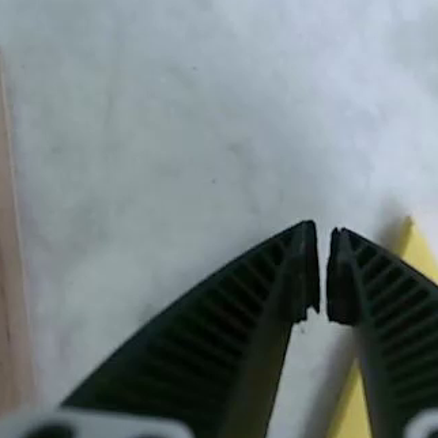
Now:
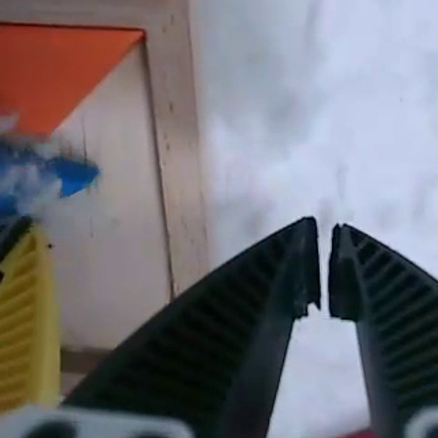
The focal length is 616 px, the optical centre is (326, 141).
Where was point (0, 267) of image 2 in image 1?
out of view
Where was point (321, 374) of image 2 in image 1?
out of view
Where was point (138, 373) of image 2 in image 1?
on the gripper
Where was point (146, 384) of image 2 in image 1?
on the gripper
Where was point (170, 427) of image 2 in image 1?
on the gripper
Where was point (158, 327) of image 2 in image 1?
on the gripper
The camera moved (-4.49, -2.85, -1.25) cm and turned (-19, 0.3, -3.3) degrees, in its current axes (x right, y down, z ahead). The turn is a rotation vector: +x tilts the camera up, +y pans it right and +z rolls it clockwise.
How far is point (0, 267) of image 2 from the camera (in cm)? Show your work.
Same point in image 1: out of view, so can't triangulate
Depth ≈ 15.4 cm
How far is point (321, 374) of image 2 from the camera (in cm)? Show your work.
Same point in image 1: out of view, so can't triangulate
Depth ≈ 19.1 cm
